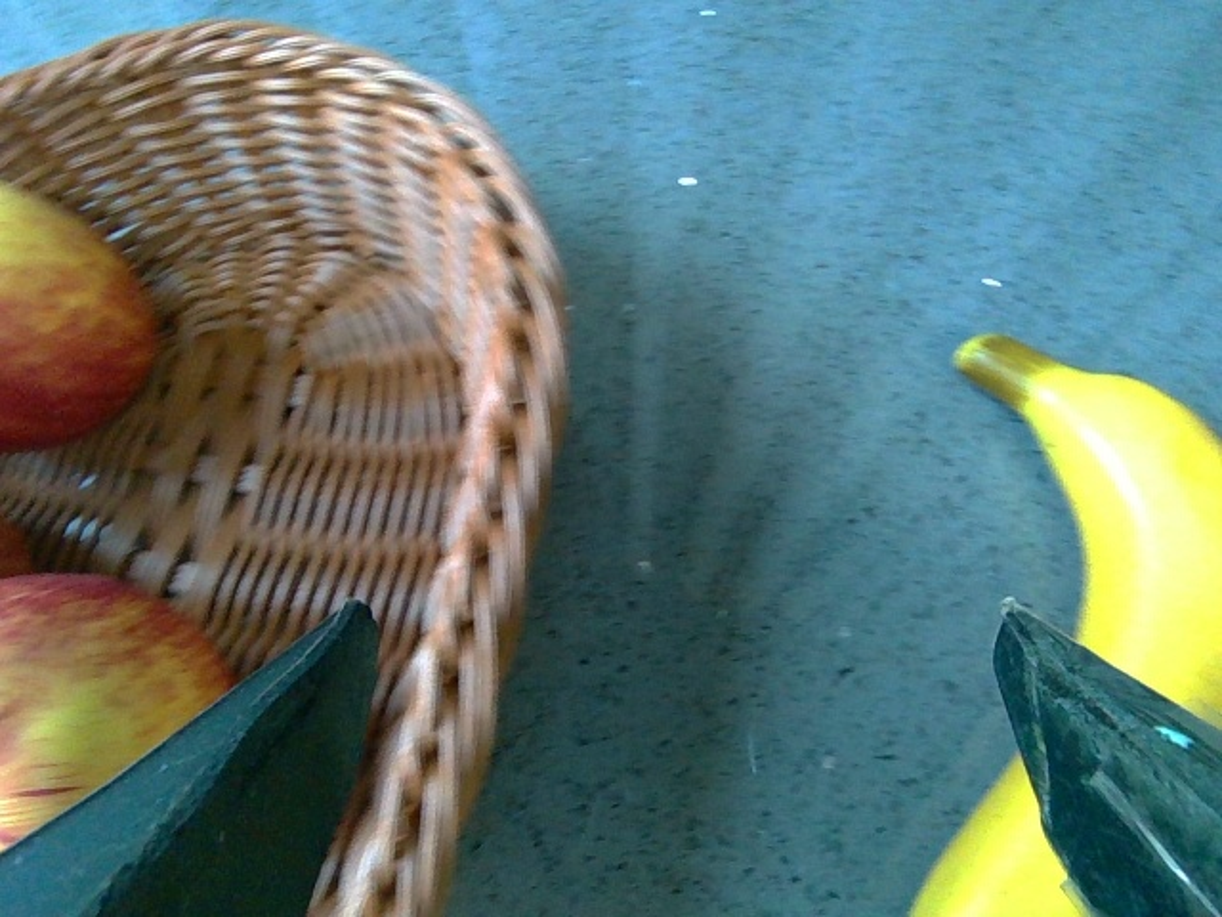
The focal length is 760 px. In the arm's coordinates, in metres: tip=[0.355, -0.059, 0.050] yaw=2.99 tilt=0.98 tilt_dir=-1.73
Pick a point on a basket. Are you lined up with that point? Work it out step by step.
Basket: pixel (340, 428)
Spot straight below the gripper: (627, 740)
Gap right in the picture ~ -0.088 m
Gap up in the picture ~ 0.087 m
Picture right, in the arm's axes = (cos(yaw), sin(yaw)) = (cos(2.99), sin(2.99)) = (-0.989, 0.151)
Picture up, in the arm's axes = (-sin(yaw), cos(yaw)) = (-0.151, -0.989)
Move = gap right * picture right + gap up * picture up = -0.088 * (-0.989, 0.151) + 0.087 * (-0.151, -0.989) = (0.074, -0.099) m
Goal = tip + move = (0.355, -0.059) + (0.074, -0.099) = (0.429, -0.158) m
Length of the move = sqrt(0.074**2 + (-0.099)**2) = 0.124 m
Lined up (within 0.02 m)? 0.124 >= 0.02, so no
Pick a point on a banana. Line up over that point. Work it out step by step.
Banana: pixel (1135, 459)
Spot straight below the gripper: (627, 740)
Gap right in the picture ~ 0.135 m
Gap up in the picture ~ 0.068 m
Picture right, in the arm's axes = (cos(yaw), sin(yaw)) = (cos(2.99), sin(2.99)) = (-0.989, 0.151)
Picture up, in the arm's axes = (-sin(yaw), cos(yaw)) = (-0.151, -0.989)
Move = gap right * picture right + gap up * picture up = 0.135 * (-0.989, 0.151) + 0.068 * (-0.151, -0.989) = (-0.144, -0.047) m
Goal = tip + move = (0.355, -0.059) + (-0.144, -0.047) = (0.211, -0.106) m
Length of the move = sqrt((-0.144)**2 + (-0.047)**2) = 0.151 m
Lined up before moving (within 0.02 m)? 0.151 >= 0.02, so no
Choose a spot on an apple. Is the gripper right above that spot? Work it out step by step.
Apple: pixel (79, 319)
Spot straight below the gripper: (627, 740)
Gap right in the picture ~ -0.149 m
Gap up in the picture ~ 0.097 m
Picture right, in the arm's axes = (cos(yaw), sin(yaw)) = (cos(2.99), sin(2.99)) = (-0.989, 0.151)
Picture up, in the arm's axes = (-sin(yaw), cos(yaw)) = (-0.151, -0.989)
Move = gap right * picture right + gap up * picture up = -0.149 * (-0.989, 0.151) + 0.097 * (-0.151, -0.989) = (0.133, -0.118) m
Goal = tip + move = (0.355, -0.059) + (0.133, -0.118) = (0.488, -0.177) m
Length of the move = sqrt(0.133**2 + (-0.118)**2) = 0.178 m
Lined up (within 0.02 m)? 0.178 >= 0.02, so no
